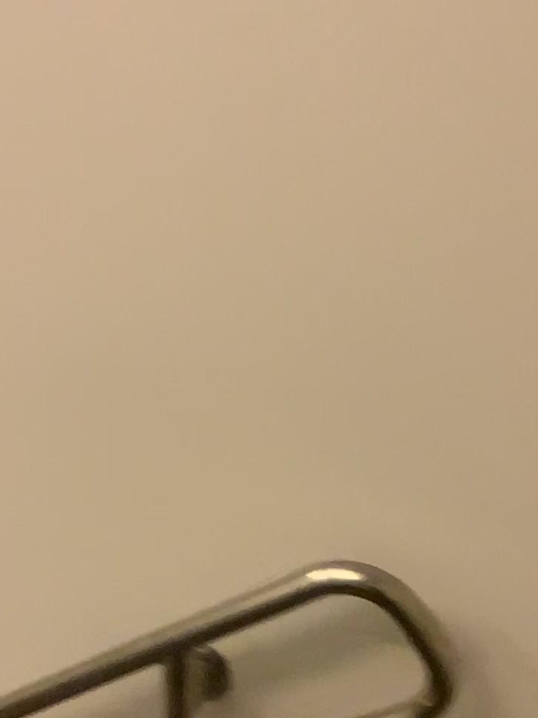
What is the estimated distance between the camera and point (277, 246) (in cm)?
109

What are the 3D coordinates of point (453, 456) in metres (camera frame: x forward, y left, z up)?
(1.11, -0.17, -0.09)

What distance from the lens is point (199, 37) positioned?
1.04 m

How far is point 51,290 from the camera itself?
1187 millimetres

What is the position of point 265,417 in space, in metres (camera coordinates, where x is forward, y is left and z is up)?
(1.16, 0.00, -0.06)

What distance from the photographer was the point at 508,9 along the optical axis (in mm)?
949

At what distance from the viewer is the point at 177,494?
1229 millimetres

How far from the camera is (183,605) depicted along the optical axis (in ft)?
4.22

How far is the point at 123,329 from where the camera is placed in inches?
46.3

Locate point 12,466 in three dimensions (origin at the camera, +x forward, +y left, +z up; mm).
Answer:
(1290, 284, -119)

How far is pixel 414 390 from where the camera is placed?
110 cm

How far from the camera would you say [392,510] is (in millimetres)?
1151

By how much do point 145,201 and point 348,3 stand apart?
0.26 meters
